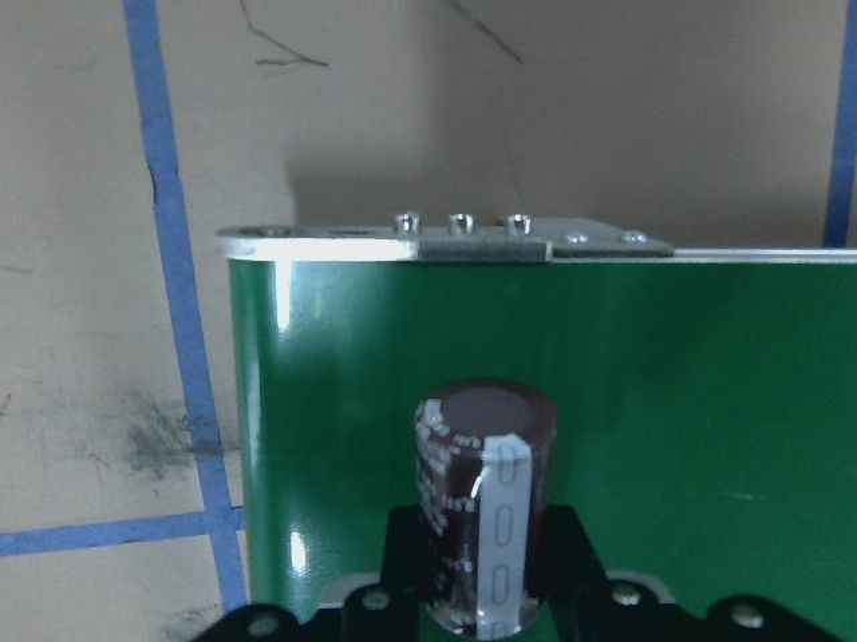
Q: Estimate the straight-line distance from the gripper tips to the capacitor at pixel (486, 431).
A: approx 49 millimetres
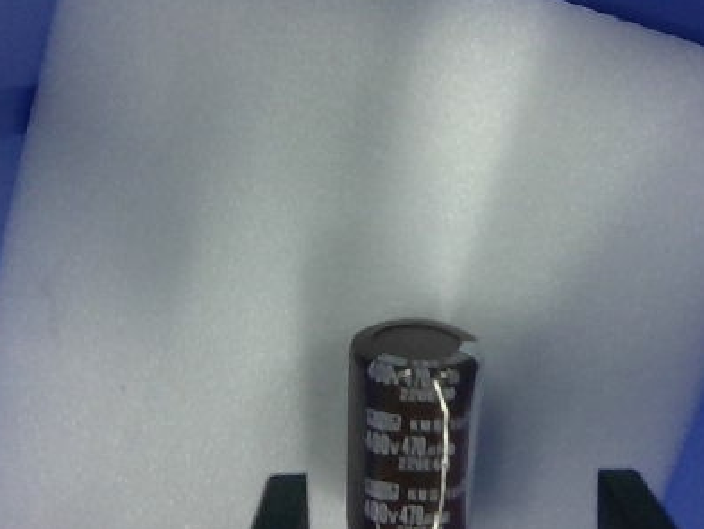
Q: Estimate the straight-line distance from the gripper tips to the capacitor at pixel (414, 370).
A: approx 40 millimetres
